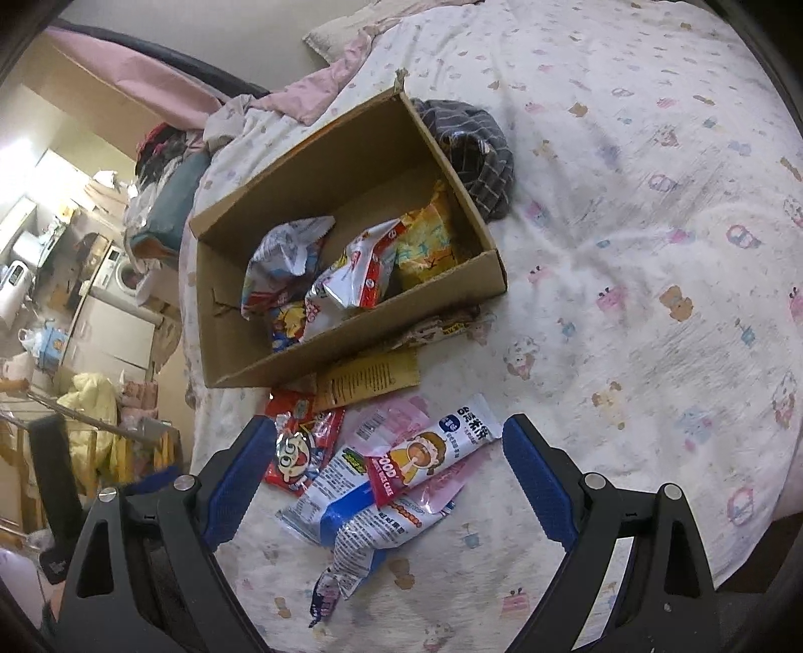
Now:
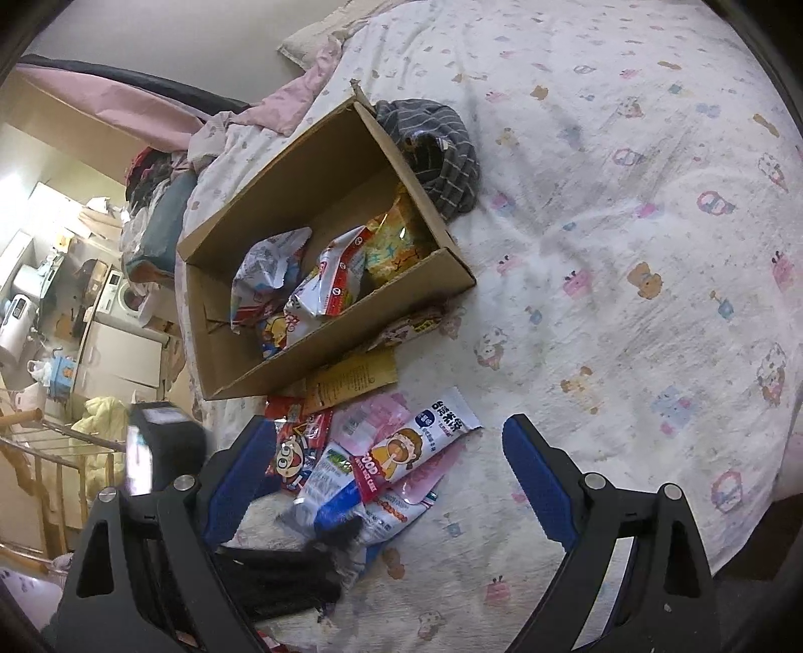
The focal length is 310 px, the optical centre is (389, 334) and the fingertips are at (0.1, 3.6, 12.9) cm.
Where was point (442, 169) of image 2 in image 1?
[481, 172]
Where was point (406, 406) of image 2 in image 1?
[426, 412]
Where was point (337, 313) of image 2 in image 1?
[371, 306]
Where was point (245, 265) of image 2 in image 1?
[263, 247]
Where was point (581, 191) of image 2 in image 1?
[615, 210]
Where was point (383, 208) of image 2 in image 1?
[418, 204]
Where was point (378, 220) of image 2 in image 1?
[412, 215]
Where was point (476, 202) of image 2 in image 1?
[509, 210]
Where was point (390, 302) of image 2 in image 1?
[423, 301]
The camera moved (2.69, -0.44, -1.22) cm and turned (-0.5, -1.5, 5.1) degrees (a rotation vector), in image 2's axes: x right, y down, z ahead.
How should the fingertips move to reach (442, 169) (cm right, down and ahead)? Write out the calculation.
Match in image 1: (481, 172)
Lens distortion: too large to triangulate
Depth by eye ≈ 25.6 cm
Right of the camera ≈ 5.0 cm
Down from the camera ≈ -15.4 cm
From the fingertips = (right, down, depth) - fingertips = (5.0, -15.4, 25.6) - (0.1, 3.6, 12.9) = (4.9, -19.0, 12.7) cm
Would the fingertips close on that exact spot? no
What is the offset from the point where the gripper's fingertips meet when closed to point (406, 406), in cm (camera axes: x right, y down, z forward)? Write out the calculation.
Match in image 1: (426, 412)
Lens distortion: small
Without the rotation = (426, 412) rotated by (0.5, 1.5, -5.1) degrees = (441, 405)
Parallax in x = 441 - 406 = 35 px
Pixels from centre = 441 - 389 = 52 px
Depth = (focal length × move right - pixels from centre × move ahead) / parallax = (310 × 2.69 - 52 × (-1.22)) / 35 = (833.9 - (-63.44)) / 35 = 897.34 / 35 = 25.6 cm
Right of the camera ≈ 1.4 cm
Down from the camera ≈ 6.1 cm
From the fingertips = (right, down, depth) - fingertips = (1.4, 6.1, 25.6) - (0.1, 3.6, 12.9) = (1.3, 2.5, 12.7) cm
Would the fingertips close on that exact spot? no
